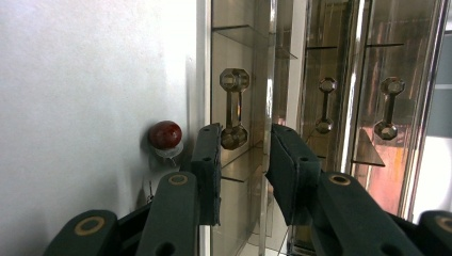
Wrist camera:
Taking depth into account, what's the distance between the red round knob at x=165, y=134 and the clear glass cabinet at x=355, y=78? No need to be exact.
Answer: 12 centimeters.
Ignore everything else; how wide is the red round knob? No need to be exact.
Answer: 1 centimeter.
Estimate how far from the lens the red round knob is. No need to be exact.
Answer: 8 centimeters.
